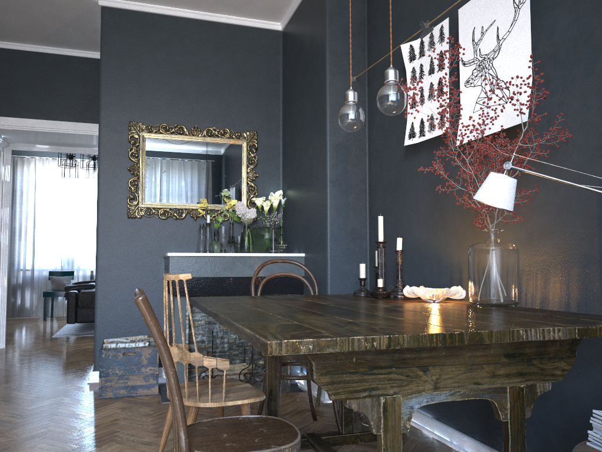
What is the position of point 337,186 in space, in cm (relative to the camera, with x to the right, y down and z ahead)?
(25, -32, 349)

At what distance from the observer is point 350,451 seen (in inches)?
97.3

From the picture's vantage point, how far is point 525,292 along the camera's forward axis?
2116 millimetres

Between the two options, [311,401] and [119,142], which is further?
[119,142]

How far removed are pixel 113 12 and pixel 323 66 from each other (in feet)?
6.15

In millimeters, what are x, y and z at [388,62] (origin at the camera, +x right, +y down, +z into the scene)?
(554, -1092, 3308)

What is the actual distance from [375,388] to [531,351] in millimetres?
491

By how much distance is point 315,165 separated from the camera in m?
3.70

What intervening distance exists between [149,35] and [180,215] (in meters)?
1.49

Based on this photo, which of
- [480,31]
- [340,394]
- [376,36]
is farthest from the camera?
[376,36]

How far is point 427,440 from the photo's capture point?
2625mm

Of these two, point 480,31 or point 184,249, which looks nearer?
point 480,31

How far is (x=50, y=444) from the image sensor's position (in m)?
2.59

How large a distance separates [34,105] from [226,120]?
6.68 feet

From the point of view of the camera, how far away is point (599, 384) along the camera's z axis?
177 cm

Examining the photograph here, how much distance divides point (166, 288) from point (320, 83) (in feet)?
7.01

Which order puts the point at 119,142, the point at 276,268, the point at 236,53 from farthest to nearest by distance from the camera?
the point at 236,53 > the point at 119,142 > the point at 276,268

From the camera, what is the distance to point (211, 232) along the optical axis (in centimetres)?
414

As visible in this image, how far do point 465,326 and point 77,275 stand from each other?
899cm

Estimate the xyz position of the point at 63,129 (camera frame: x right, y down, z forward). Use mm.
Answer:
(-2303, -1012, 5049)

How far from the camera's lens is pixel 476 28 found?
230cm

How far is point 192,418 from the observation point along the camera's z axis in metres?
1.95

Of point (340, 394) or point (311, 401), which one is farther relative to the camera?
point (311, 401)
